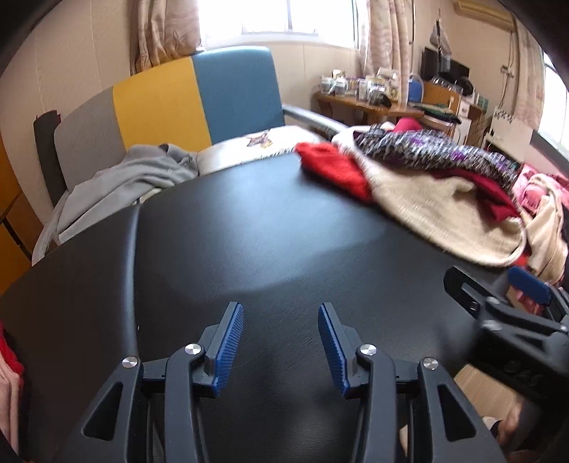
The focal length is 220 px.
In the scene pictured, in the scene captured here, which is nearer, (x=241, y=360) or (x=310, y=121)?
(x=241, y=360)

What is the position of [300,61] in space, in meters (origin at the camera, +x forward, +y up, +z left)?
(1.021, 1.174, -0.136)

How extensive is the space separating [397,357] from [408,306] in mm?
67

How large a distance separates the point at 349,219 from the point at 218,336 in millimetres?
293

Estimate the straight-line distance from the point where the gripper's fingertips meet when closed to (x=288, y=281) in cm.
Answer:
13.5

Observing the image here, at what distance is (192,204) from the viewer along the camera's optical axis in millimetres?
390

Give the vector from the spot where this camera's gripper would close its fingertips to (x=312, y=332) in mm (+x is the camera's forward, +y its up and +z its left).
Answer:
(89, -57, -36)

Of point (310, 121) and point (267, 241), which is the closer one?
point (267, 241)

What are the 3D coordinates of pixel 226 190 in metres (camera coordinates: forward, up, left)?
(0.413, 0.109, 0.103)

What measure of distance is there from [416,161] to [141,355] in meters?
0.479

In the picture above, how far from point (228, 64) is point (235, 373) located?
1.073m

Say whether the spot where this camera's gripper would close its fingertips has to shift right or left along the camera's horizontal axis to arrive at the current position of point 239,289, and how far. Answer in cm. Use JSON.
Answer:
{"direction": "left", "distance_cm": 4.8}

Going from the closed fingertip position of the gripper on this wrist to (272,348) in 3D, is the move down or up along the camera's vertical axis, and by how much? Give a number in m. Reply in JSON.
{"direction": "down", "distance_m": 0.071}

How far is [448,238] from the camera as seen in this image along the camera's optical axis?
27.4cm

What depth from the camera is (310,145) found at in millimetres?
418

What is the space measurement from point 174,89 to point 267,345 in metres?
0.983

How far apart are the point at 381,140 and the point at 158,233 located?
41.6 centimetres

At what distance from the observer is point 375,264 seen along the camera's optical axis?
0.272 metres

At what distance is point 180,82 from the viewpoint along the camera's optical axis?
2.164 feet

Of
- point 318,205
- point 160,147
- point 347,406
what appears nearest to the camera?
point 347,406

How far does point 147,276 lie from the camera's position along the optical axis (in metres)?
0.284

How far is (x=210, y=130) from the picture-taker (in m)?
0.857

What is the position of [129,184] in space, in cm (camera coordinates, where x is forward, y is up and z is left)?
(59.6, 21.0, 50.4)

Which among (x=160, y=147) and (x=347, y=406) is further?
(x=160, y=147)

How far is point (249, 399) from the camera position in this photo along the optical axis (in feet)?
0.571

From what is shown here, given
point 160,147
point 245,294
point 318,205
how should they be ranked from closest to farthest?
point 245,294 → point 318,205 → point 160,147

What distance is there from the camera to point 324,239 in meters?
0.308
